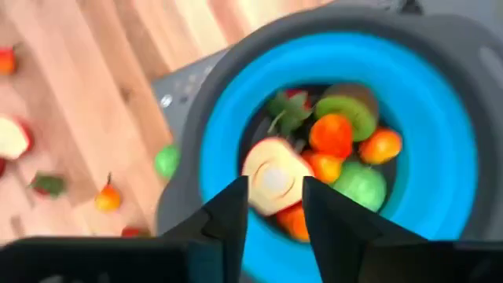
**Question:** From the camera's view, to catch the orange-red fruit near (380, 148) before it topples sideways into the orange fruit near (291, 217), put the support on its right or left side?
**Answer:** left

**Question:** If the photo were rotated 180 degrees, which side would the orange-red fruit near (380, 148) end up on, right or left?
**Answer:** left

